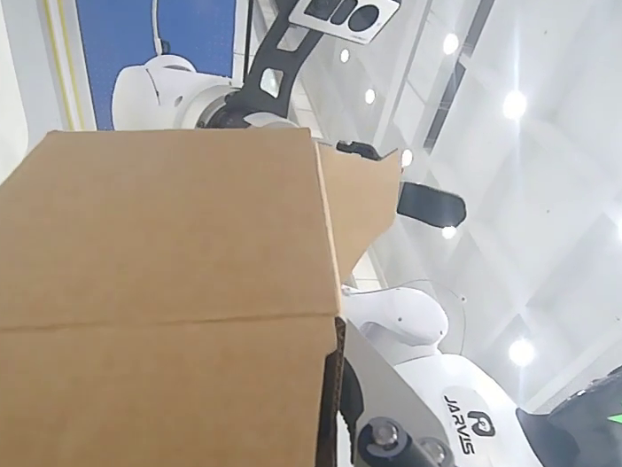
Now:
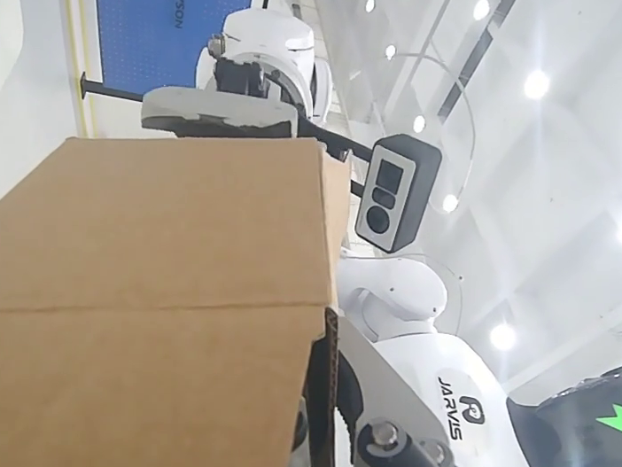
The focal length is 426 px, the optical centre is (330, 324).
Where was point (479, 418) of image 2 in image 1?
[489, 431]
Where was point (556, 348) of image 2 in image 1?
[577, 356]
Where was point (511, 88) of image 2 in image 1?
[490, 111]
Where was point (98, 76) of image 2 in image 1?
hidden
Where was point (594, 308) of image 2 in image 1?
[608, 311]
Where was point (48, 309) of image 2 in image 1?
moved
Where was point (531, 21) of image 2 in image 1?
[499, 47]
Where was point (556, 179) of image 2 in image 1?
[549, 190]
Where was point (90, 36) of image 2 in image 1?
[88, 119]
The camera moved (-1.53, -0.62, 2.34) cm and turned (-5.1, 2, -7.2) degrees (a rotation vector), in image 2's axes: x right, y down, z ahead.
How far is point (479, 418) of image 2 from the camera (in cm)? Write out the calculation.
Match in image 1: (489, 431)
Lens distortion: small
Corrected for the turn = (489, 431) rotated by (5.1, -2, 7.2) degrees = (458, 408)
Disparity in x = 458 - 479 = -21 px
Pixels from centre = 458 - 330 = 128 px
Depth = (focal length * move right - pixels from centre * move ahead) / disparity = (426 * (-1.53) - 128 * 2.34) / (-21) = (-651.78 - 299.52) / (-21) = -951.3 / (-21) = 45.3 cm
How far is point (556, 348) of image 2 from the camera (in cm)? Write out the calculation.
Match in image 1: (577, 356)
Lens distortion: small
Corrected for the turn = (577, 356) rotated by (5.1, -2, 7.2) degrees = (553, 347)
Disparity in x = 553 - 556 = -3 px, too small to triangulate
Estimated depth ≈ 458.4 cm
